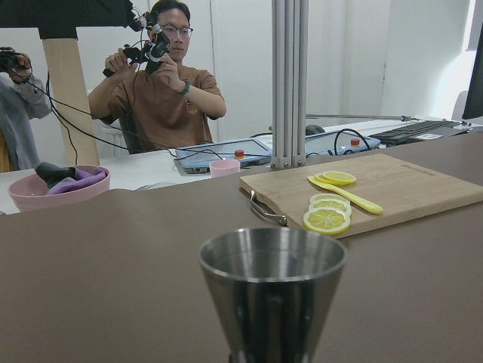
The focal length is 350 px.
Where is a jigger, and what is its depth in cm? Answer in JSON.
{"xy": [284, 285], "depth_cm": 13.8}
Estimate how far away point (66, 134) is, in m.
1.094
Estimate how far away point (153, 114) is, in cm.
161.1
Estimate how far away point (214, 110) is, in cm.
163.4
